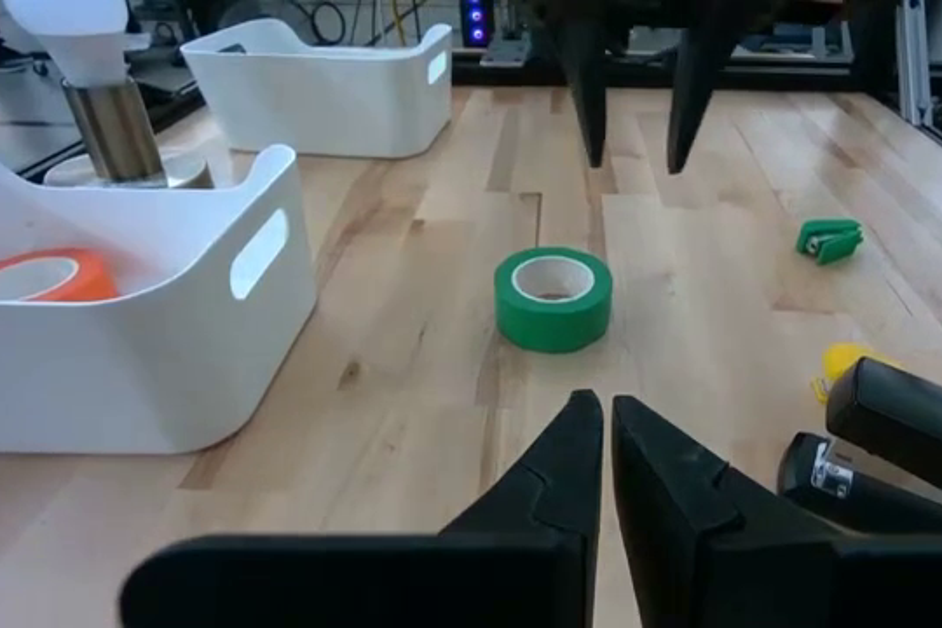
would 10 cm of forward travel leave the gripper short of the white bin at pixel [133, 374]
Nope.

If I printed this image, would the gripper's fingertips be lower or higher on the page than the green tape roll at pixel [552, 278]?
Lower.

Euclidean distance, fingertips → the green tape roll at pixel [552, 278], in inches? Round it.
8 in.

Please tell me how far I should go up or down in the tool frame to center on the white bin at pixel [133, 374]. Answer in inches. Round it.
Down by 1 in.

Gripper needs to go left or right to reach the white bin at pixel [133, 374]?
Left.

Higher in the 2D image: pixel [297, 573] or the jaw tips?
The jaw tips.

